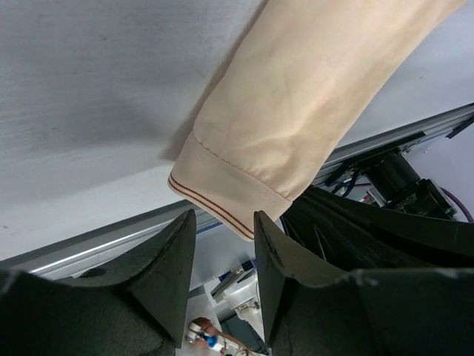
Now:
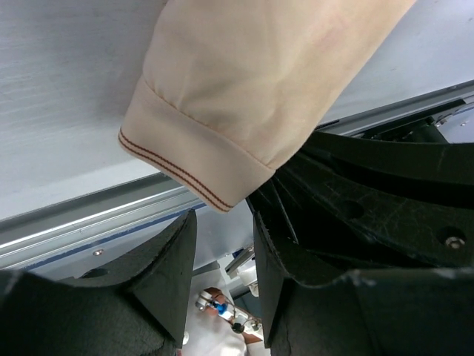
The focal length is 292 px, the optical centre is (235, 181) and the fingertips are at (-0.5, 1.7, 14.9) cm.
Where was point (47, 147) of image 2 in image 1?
[101, 185]
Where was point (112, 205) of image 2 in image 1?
[129, 231]
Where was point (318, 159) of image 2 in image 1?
[315, 198]
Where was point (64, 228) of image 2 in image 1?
[85, 254]
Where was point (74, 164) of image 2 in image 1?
[114, 198]
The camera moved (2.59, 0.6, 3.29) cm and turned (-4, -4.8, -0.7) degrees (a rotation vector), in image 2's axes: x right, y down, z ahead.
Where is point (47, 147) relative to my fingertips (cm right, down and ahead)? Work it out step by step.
Same point in image 1: (101, 185)
Lens distortion: small
With the camera's turn undone = (101, 185) rotated by (4, 4.8, 0.7) degrees = (129, 163)
Parallax in x = 129 - 47 = 82 px
Pixels from centre = 129 - 235 = -106 px
Depth = (focal length * move right - pixels from centre * move ahead) / parallax = (292 * 2.59 - (-106) * 3.29) / 82 = (756.28 - (-348.74)) / 82 = 1105.02 / 82 = 13.5 cm
Right of the camera = (x - centre x) * depth / focal length = (47 - 235) * 13.5 / 292 = -8.7 cm
Down from the camera = (y - centre y) * depth / focal length = (147 - 181) * 13.5 / 292 = -1.6 cm
From the fingertips = (right, down, depth) - fingertips = (-8.7, -1.6, 13.5) - (-0.5, 1.7, 14.9) = (-8.2, -3.3, -1.4) cm
Is that point where the fingertips would close? no
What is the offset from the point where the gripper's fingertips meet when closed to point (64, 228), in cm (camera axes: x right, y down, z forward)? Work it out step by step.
Same point in image 1: (85, 254)
Lens distortion: small
With the camera's turn undone = (85, 254) rotated by (4, 4.8, 0.7) degrees = (116, 229)
Parallax in x = 116 - 64 = 52 px
Pixels from centre = 116 - 235 = -119 px
Depth = (focal length * move right - pixels from centre * move ahead) / parallax = (292 * 2.59 - (-119) * 3.29) / 52 = (756.28 - (-391.51)) / 52 = 1147.79 / 52 = 22.1 cm
Right of the camera ≈ -13.1 cm
Down from the camera ≈ 3.6 cm
From the fingertips = (right, down, depth) - fingertips = (-13.1, 3.6, 22.1) - (-0.5, 1.7, 14.9) = (-12.6, 1.9, 7.2) cm
Is that point where the fingertips would close? no
